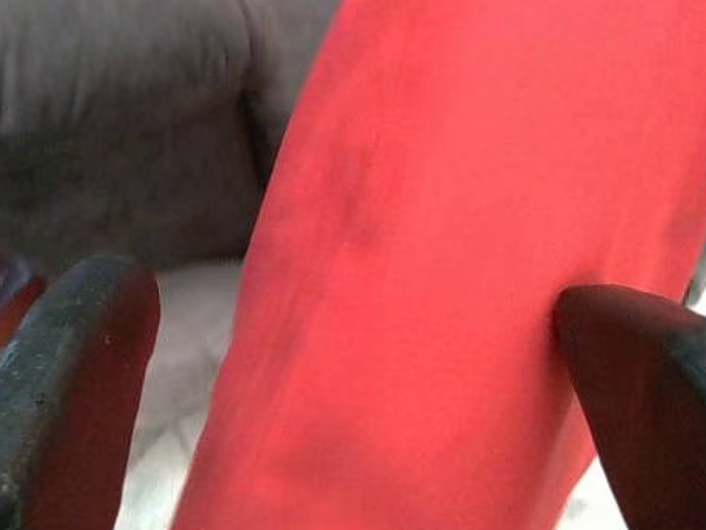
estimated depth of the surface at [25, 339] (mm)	68
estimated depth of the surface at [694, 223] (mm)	140
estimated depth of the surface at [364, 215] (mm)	101
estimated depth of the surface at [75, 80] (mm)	331
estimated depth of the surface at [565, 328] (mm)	96
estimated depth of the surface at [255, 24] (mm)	452
